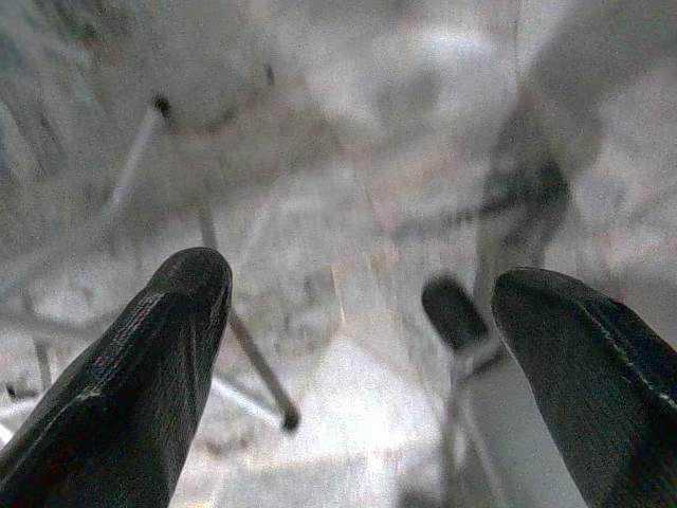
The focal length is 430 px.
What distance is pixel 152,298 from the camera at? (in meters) 0.071 m
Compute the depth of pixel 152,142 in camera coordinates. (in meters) 0.717 m
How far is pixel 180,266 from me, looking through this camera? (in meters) 0.084 m
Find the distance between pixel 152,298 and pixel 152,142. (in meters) 0.731 m
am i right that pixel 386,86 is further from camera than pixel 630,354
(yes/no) Yes
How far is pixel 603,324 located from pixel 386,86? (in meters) 0.626 m
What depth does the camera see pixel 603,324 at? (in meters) 0.067 m
